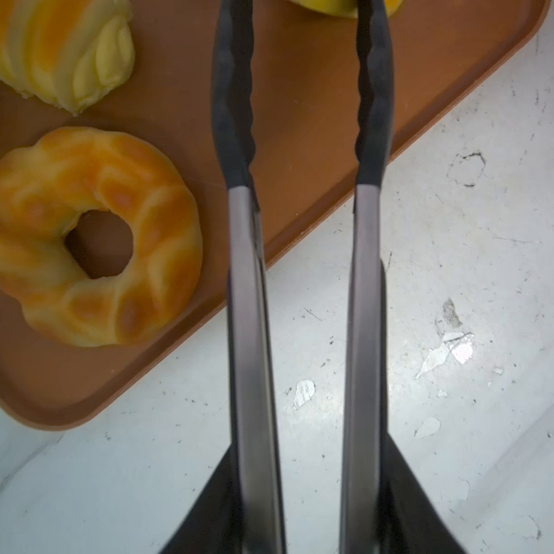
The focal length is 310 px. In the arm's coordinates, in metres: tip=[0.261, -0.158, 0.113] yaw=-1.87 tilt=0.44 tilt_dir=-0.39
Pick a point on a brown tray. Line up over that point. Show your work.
Brown tray: at (52, 383)
Spot straight below the gripper: (303, 355)
Gap right in the image: about -0.146 m
Gap up in the image: about -0.012 m
Image right, in the arm's axes = (cos(yaw), sin(yaw)) = (cos(-1.87), sin(-1.87)) = (-0.295, -0.956)
Image up, in the arm's axes = (-sin(yaw), cos(yaw)) = (0.956, -0.295)
Move = gap right * image right + gap up * image up = -0.146 * (-0.295, -0.956) + (-0.012) * (0.956, -0.295) = (0.032, 0.143) m
New position = tip + move = (0.261, -0.158) + (0.032, 0.143) = (0.293, -0.015) m
Distance to move = sqrt(0.032^2 + 0.143^2) = 0.147 m
Already lined up (within 0.02 m)? 0.147 >= 0.02, so no
